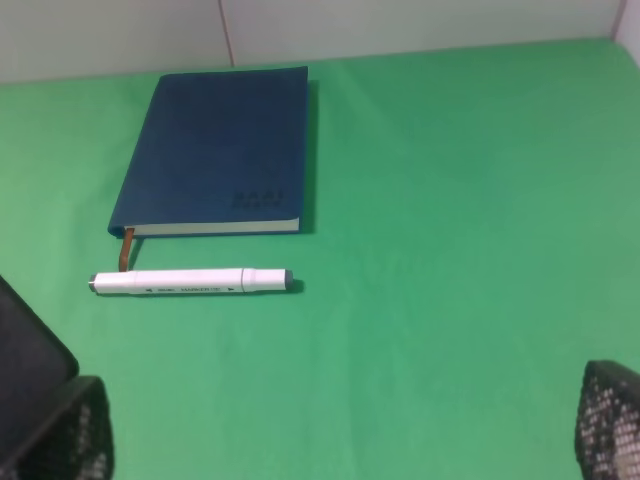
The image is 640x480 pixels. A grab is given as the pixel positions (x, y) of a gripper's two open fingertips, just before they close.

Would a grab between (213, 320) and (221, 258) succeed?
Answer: Yes

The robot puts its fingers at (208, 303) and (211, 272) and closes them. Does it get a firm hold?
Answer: Yes

